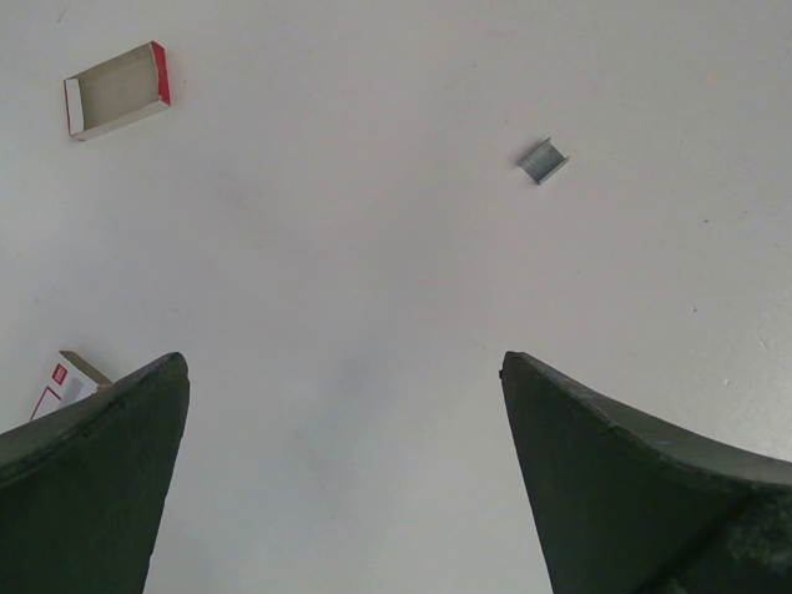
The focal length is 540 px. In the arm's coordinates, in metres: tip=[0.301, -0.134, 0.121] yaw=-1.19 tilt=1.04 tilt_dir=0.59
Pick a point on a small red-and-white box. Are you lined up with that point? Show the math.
Small red-and-white box: at (74, 381)
Where the gripper would land if it went straight down: (424, 366)
Gap right in the picture ≈ -0.197 m
Gap up in the picture ≈ -0.007 m
Picture right, in the arm's axes = (cos(yaw), sin(yaw)) = (cos(-1.19), sin(-1.19)) = (0.372, -0.928)
Picture up, in the arm's axes = (-sin(yaw), cos(yaw)) = (0.928, 0.372)
Move = gap right * picture right + gap up * picture up = -0.197 * (0.372, -0.928) + (-0.007) * (0.928, 0.372) = (-0.080, 0.180) m
Goal = tip + move = (0.301, -0.134) + (-0.080, 0.180) = (0.221, 0.046) m
Length of the move = sqrt((-0.080)^2 + 0.180^2) = 0.197 m
Lined up (within 0.02 m)? 0.197 >= 0.02, so no
